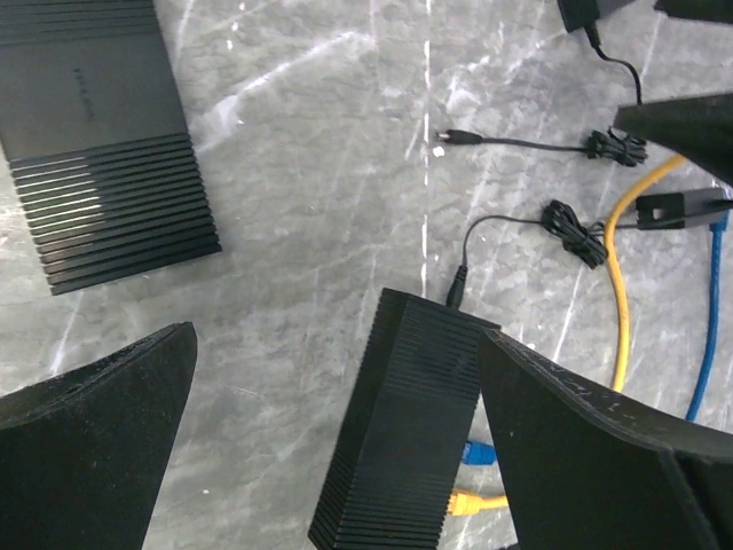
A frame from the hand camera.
Input: Checking: how far is the surface at (6, 441) from my camera right now?
Output: The surface at (6, 441) is at a depth of 3 inches.
Input: From this vantage point, how far off is the surface at (660, 431)?
Output: The camera depth at the surface at (660, 431) is 3 inches.
Input: what is distance of the surface at (572, 331) to the camera
Output: The depth of the surface at (572, 331) is 14 inches.
Input: Are the camera and the surface at (471, 375) more than 20 inches apart? Return a boolean.
Output: False
Input: Which is the closer of the two, the surface at (594, 462) or the surface at (671, 307)?
Output: In the depth comparison of the surface at (594, 462) and the surface at (671, 307), the closer one is the surface at (594, 462).
Input: What's the depth to the surface at (567, 398)?
Output: The camera sees the surface at (567, 398) at a depth of 4 inches.
Input: I'm wondering how far the surface at (671, 307) is from the surface at (6, 441).
Output: The segment joining the surface at (6, 441) and the surface at (671, 307) has a length of 17 inches.
Input: Next, the distance between the surface at (567, 398) and the surface at (471, 375).
Output: The distance of the surface at (567, 398) from the surface at (471, 375) is about 7 inches.
